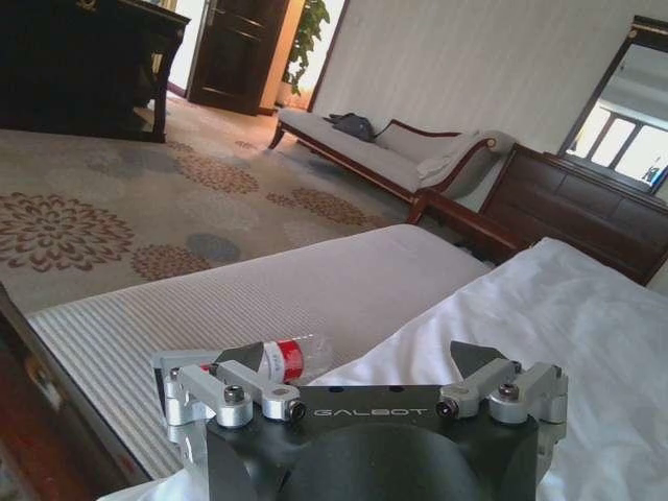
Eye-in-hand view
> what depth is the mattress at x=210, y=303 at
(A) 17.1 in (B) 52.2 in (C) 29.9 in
(C) 29.9 in
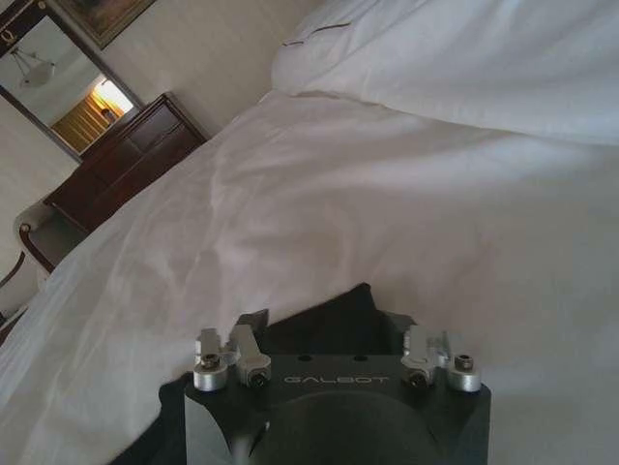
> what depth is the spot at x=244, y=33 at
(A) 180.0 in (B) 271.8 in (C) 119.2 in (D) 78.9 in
(C) 119.2 in
